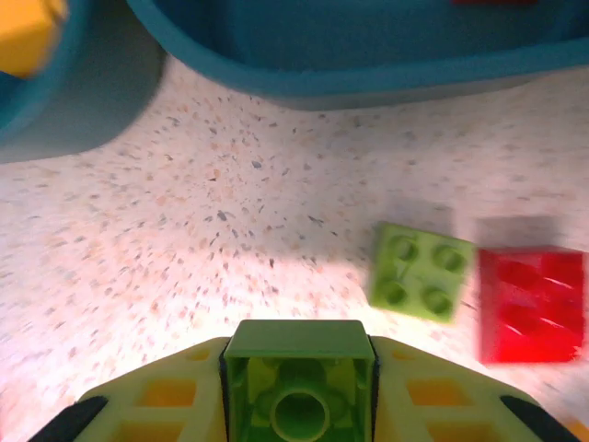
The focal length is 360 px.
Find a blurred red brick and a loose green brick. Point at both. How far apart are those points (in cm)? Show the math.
Blurred red brick: pixel (533, 304), depth ≈ 12.7 cm
Loose green brick: pixel (421, 272), depth ≈ 12.9 cm
Difference in the image plane ≈ 4.1 cm
Depth difference = 12.9 − 12.7 = 0.2 cm
Straight-line distance = √(difference in the image plane² + depth difference²) = √(4.1² + 0.2²) = 4.1 cm
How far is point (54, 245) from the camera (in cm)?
16.4
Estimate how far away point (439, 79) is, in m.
0.081
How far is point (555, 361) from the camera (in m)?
0.131
